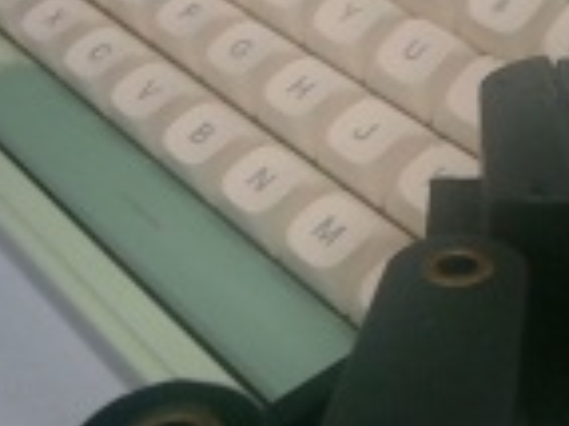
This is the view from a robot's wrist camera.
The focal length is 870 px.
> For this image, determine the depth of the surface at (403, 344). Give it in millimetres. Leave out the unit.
63
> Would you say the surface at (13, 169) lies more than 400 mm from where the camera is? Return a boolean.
False
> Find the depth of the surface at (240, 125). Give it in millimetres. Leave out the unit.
176
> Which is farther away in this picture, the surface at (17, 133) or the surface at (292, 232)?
surface at (17, 133)
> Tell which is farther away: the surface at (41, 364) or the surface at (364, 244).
surface at (41, 364)
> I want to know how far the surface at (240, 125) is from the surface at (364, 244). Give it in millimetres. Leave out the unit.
41
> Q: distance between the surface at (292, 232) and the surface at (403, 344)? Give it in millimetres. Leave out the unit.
95
